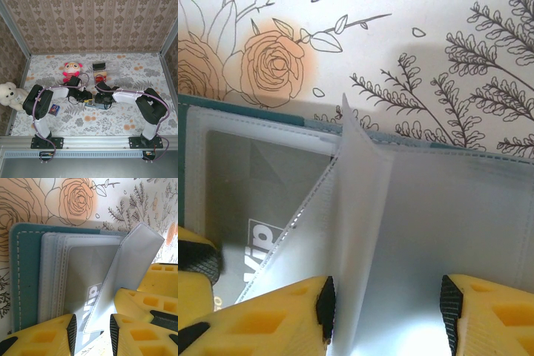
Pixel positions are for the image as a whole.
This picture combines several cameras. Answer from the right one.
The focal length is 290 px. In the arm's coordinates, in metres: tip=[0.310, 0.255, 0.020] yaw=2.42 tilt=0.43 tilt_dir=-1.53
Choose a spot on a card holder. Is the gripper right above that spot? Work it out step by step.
Card holder: pixel (180, 147)
Where the gripper would land: (391, 286)
Gap right in the image ≈ -0.091 m
Gap up in the image ≈ 0.045 m
Image right, in the arm's axes = (cos(yaw), sin(yaw)) = (cos(2.42), sin(2.42)) = (-0.751, 0.661)
Image up, in the arm's axes = (-sin(yaw), cos(yaw)) = (-0.661, -0.751)
Move = gap right × image right + gap up × image up = -0.091 × (-0.751, 0.661) + 0.045 × (-0.661, -0.751) = (0.039, -0.094) m
Goal = tip + move = (0.310, 0.255) + (0.039, -0.094) = (0.349, 0.161) m
Distance to move = √(0.039² + (-0.094)²) = 0.102 m
Lined up (within 0.02 m)? 0.102 ≥ 0.02, so no
